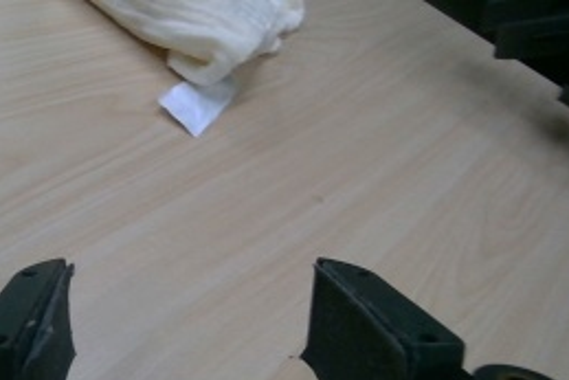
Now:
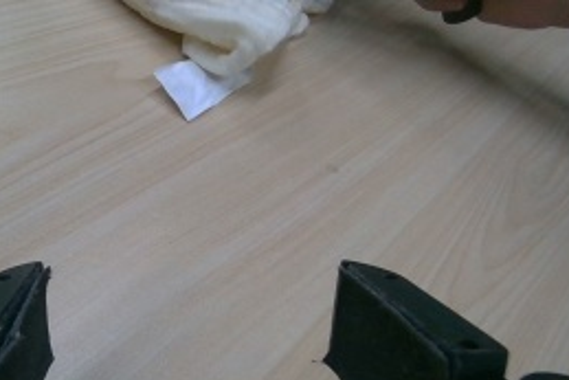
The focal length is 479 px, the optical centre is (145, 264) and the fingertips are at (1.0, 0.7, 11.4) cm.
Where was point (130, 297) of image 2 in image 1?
[129, 315]
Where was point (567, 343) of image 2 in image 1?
[536, 366]
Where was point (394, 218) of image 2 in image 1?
[375, 246]
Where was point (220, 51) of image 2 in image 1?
[200, 63]
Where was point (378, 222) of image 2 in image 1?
[361, 250]
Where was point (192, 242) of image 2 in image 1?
[187, 264]
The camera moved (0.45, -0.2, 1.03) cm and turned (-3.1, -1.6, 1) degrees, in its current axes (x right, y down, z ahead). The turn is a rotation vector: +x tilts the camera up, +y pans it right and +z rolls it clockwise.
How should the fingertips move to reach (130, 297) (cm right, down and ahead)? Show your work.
Same point in image 1: (129, 315)
Lens distortion: small
With the camera's turn undone = (129, 315) rotated by (3.1, 1.6, -1) degrees = (143, 289)
Parallax in x = 143 − 130 = 13 px
Pixels from centre = 143 − 145 = -2 px
Depth = (focal length × move right − pixels from centre × move ahead) ÷ parallax = (479 × 0.45 − (-2) × 1.03) ÷ 13 = (215.55 − (-2.06)) ÷ 13 = 217.61 ÷ 13 = 16.7 cm
Right of the camera = (x − centre x) × depth ÷ focal length = (130 − 145) × 16.7 ÷ 479 = -0.5 cm
Down from the camera = (y − centre y) × depth ÷ focal length = (297 − 264) × 16.7 ÷ 479 = 1.2 cm
From the fingertips = (right, down, depth) − fingertips = (-0.5, 1.2, 16.7) − (1.0, 0.7, 11.4) = (-1.5, 0.5, 5.3) cm
Is that point where the fingertips would close? no
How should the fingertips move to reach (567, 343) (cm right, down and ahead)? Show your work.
Same point in image 1: (536, 366)
Lens distortion: small, but the parallax is too slight for a reliable depth
Depth ≈ 20.5 cm
Right of the camera ≈ 18.3 cm
Down from the camera ≈ 3.5 cm
From the fingertips = (right, down, depth) − fingertips = (18.3, 3.5, 20.5) − (1.0, 0.7, 11.4) = (17.3, 2.8, 9.1) cm
Is that point where the fingertips would close? no
